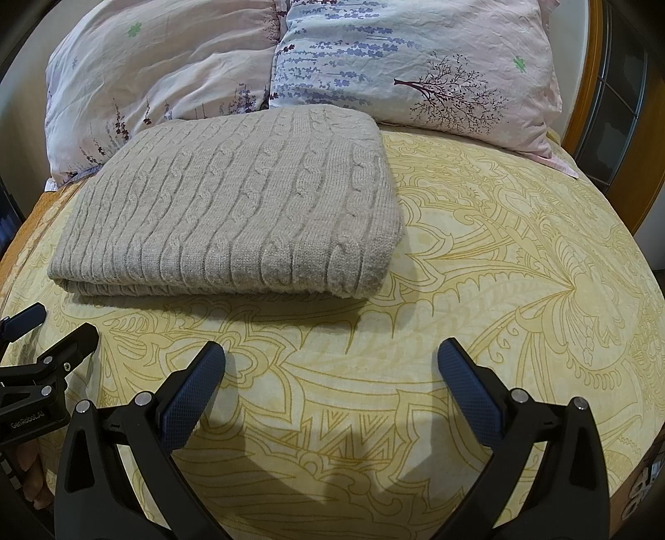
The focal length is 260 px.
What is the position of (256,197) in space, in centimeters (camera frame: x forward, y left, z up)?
(11.6, 3.6, 3.5)

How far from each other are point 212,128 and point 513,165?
0.32 metres

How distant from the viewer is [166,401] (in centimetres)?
6.0

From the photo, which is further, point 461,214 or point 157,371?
point 461,214

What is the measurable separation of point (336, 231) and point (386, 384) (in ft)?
0.22

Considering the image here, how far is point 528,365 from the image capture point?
0.320 feet

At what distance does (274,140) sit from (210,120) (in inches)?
3.70

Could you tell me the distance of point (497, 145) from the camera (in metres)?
0.26

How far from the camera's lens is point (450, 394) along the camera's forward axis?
0.10m

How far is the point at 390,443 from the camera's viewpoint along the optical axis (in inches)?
3.38

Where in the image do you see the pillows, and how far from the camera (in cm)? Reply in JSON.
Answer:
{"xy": [290, 67], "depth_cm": 22.8}

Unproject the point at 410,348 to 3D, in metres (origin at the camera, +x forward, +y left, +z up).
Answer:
(0.109, -0.036, -0.035)

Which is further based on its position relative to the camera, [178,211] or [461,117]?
[461,117]

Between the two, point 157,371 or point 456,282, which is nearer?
point 157,371

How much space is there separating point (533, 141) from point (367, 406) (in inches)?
15.15

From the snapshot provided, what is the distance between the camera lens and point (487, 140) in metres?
0.26

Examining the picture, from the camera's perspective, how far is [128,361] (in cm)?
10.3

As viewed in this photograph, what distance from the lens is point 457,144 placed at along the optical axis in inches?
9.80
